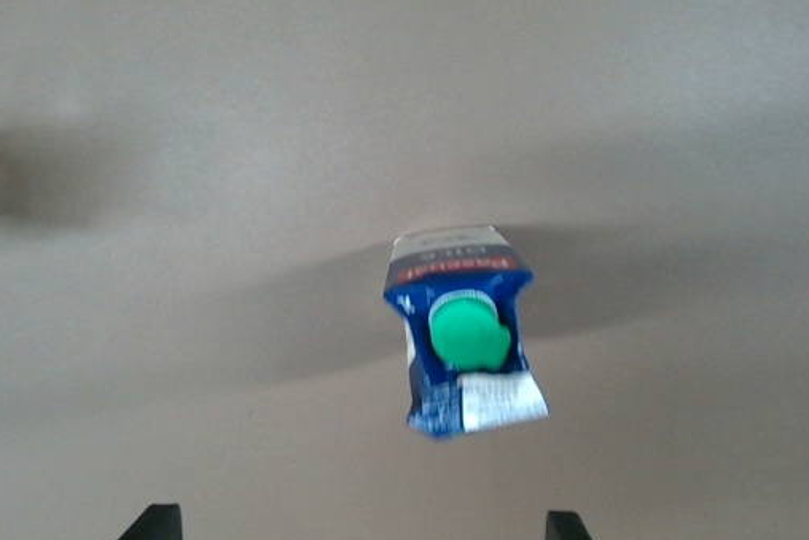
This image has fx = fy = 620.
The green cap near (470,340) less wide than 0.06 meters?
yep
